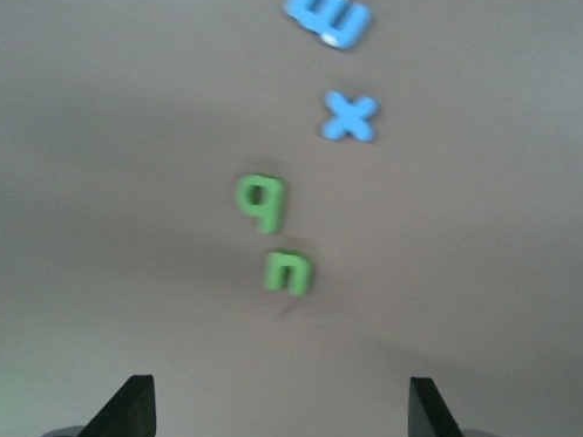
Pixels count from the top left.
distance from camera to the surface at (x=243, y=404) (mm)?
~300 mm

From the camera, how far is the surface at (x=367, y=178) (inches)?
~9.7 in

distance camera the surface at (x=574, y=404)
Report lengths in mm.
~254 mm

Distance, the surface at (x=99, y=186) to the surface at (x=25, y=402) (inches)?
~7.3 in

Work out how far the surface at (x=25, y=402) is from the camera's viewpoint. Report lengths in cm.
~33.8 cm

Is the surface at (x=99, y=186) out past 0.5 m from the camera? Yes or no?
no

